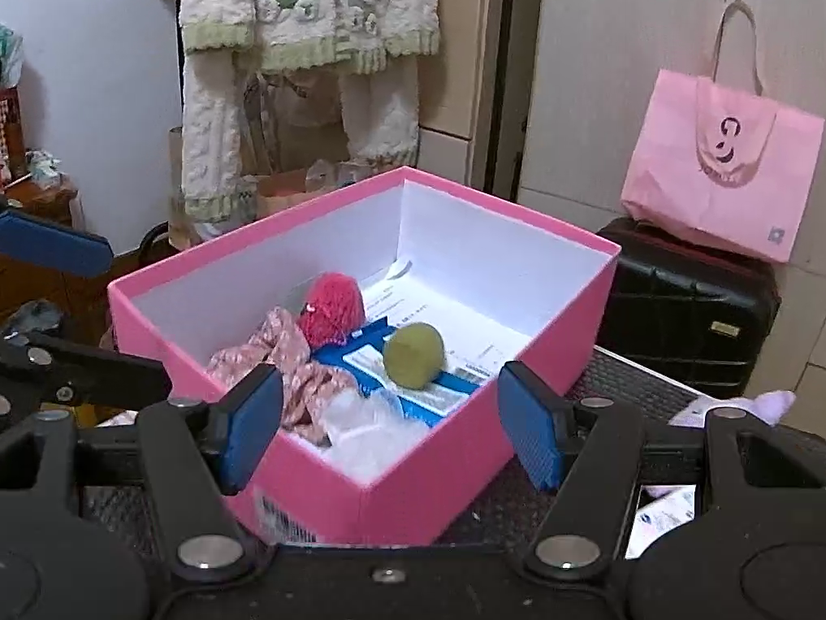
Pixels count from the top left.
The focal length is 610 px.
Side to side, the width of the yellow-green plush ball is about 0.041 metres.
